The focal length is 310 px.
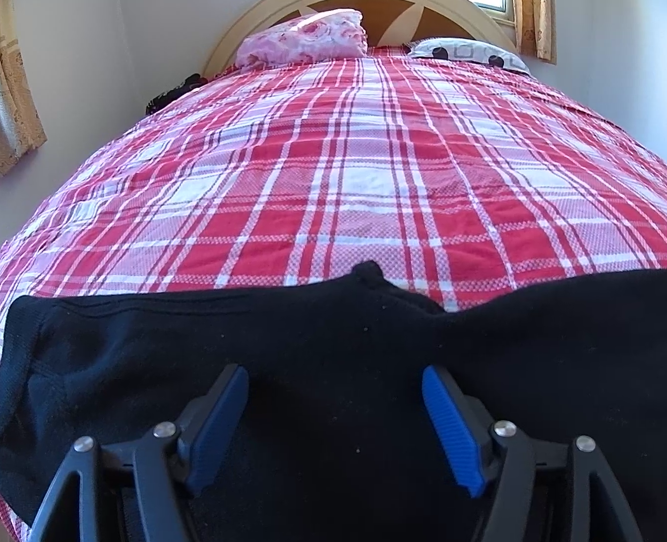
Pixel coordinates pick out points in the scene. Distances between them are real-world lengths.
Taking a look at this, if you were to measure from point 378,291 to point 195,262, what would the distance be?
0.12m

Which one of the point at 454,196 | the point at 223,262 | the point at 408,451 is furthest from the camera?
the point at 454,196

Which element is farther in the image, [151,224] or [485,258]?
[151,224]

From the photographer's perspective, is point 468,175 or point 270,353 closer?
point 270,353

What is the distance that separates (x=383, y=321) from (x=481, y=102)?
1.763ft

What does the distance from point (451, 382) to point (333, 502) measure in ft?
0.19

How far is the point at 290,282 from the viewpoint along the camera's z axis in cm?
16.4

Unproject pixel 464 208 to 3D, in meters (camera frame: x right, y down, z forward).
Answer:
(0.095, -0.047, 0.204)

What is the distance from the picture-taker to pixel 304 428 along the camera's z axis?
0.317 feet

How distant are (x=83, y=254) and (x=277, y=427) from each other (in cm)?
25.2

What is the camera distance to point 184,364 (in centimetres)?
11.2

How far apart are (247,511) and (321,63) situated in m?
1.22

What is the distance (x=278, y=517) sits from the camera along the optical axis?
0.246 feet

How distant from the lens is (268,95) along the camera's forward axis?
0.53m

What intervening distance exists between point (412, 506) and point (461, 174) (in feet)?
0.81

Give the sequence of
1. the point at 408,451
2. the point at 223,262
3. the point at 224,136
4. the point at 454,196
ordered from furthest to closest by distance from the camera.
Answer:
the point at 224,136
the point at 454,196
the point at 223,262
the point at 408,451

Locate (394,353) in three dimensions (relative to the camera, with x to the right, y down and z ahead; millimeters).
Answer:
(23, 31, 111)

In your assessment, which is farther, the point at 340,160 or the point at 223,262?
the point at 340,160

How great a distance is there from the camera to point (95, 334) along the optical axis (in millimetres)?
127

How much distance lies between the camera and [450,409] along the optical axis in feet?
0.26

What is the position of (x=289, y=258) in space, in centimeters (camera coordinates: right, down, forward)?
(-2.6, -0.8, 17.9)

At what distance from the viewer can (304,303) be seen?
0.13m

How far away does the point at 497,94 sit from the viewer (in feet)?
1.75
